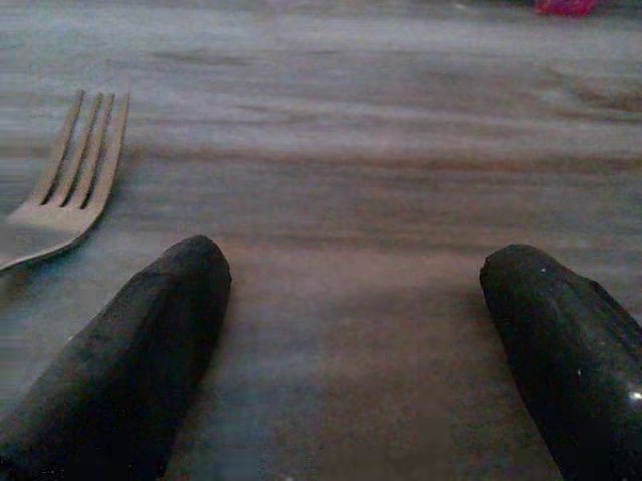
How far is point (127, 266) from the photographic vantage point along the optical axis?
10.2cm

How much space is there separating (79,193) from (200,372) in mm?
69

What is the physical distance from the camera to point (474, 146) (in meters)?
0.143

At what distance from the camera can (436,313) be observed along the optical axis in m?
0.098

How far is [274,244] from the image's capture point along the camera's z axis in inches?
4.31

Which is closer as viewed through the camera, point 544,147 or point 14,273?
point 14,273

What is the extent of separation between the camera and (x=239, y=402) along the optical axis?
0.267 ft

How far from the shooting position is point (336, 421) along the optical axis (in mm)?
81

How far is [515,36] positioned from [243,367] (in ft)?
0.701

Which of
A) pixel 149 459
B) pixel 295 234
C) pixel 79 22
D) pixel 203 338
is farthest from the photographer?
pixel 79 22

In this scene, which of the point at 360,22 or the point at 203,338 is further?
the point at 360,22

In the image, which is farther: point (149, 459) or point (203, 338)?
point (203, 338)

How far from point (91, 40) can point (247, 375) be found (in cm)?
17.8

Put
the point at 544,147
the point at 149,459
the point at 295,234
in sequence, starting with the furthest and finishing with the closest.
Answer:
the point at 544,147, the point at 295,234, the point at 149,459

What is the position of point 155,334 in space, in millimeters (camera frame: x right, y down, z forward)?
(-27, 16, 65)

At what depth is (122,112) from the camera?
0.466 ft

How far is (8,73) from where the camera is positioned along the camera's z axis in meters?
0.160

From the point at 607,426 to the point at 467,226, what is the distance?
6.7 centimetres

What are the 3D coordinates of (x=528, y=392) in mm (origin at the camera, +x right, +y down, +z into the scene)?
(40, 30, 77)

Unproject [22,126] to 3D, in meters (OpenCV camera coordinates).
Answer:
(-0.102, -0.037, 0.136)

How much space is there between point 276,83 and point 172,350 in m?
0.126

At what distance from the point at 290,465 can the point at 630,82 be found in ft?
0.691

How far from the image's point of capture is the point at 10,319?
0.296ft
